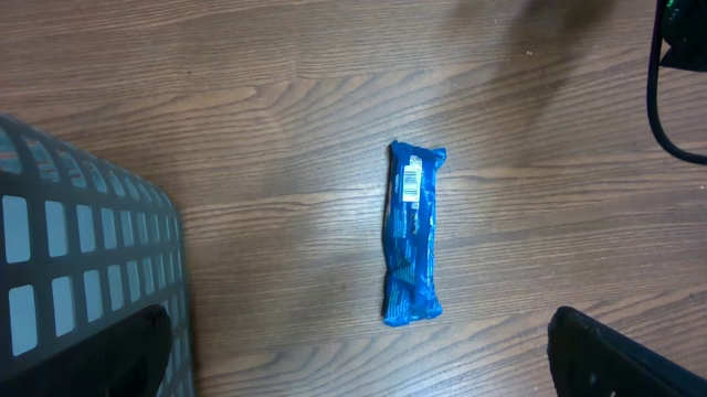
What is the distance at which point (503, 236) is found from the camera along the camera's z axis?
397 mm

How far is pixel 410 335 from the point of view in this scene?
386 millimetres

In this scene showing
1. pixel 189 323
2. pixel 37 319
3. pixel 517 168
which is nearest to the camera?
pixel 37 319

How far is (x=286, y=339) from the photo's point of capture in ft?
1.245

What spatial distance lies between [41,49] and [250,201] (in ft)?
0.913

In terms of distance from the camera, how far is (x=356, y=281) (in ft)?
1.267

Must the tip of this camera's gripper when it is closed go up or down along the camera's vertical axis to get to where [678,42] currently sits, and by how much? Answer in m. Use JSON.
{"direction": "up", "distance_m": 0.131}

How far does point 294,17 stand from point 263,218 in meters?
0.228

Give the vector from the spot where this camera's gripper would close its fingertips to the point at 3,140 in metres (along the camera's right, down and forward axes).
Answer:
(-0.150, -0.059, 0.058)

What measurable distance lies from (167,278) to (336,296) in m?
0.165

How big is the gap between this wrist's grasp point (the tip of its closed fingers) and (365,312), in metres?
0.303

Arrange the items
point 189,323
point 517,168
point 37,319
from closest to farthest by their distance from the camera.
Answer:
point 37,319, point 189,323, point 517,168

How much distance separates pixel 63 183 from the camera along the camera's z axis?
0.591 feet

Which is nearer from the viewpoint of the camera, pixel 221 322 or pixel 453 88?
pixel 221 322

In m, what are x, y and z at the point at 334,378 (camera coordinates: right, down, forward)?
(-0.023, 0.191, 0.380)

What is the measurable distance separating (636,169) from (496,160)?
0.551ft

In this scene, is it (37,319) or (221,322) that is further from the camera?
(221,322)

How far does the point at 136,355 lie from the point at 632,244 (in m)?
0.491

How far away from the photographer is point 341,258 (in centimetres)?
38.7

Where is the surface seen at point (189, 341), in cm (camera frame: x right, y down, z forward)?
(-17.1, 14.6, 36.7)

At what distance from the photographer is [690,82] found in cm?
42.1

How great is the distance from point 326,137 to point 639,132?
36.3 cm

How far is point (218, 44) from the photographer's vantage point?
1.290 feet

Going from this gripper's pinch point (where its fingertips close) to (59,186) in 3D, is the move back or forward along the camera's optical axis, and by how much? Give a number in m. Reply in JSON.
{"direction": "forward", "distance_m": 0.081}

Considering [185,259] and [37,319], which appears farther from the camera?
[185,259]

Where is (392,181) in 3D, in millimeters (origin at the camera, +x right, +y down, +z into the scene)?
(39, -19, 377)

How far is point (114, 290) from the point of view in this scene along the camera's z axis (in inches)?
8.38
